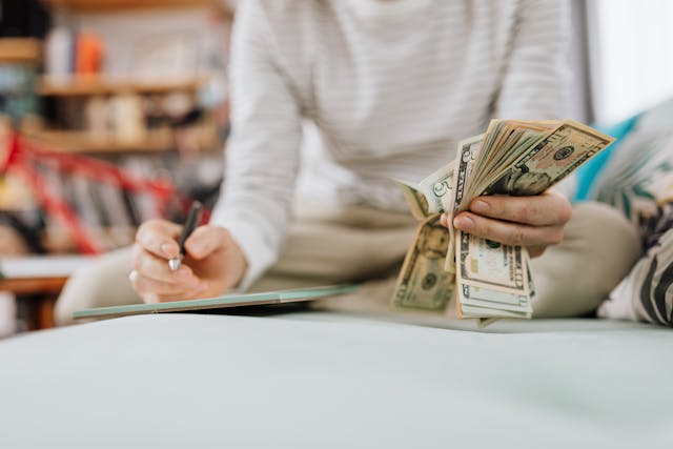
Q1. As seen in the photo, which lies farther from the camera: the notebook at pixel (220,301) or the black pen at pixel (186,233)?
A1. black pen

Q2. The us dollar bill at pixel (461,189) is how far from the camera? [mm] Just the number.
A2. 751

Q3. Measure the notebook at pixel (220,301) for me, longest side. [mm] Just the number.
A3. 235

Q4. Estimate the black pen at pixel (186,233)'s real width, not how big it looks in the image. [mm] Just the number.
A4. 9

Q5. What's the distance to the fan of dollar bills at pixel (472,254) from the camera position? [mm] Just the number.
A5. 773

